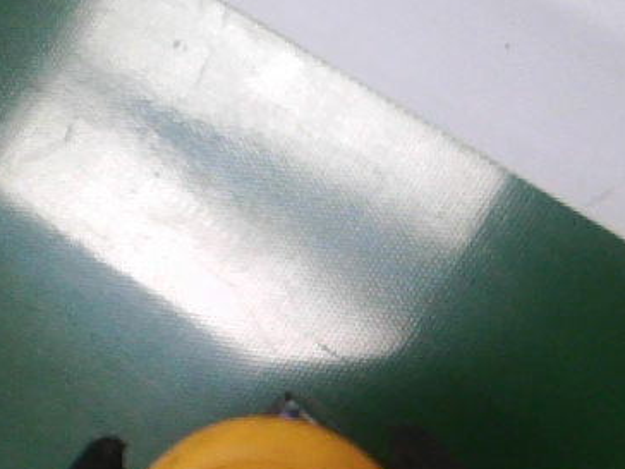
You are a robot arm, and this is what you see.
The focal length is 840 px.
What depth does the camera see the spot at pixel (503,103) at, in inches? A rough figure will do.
10in
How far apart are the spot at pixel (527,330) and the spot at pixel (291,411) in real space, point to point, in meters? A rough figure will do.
0.05m
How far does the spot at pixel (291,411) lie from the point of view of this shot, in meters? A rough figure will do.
0.17m
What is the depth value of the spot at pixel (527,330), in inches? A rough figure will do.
7in
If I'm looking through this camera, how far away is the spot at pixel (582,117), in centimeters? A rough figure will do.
26cm
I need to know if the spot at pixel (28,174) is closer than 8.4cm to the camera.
No
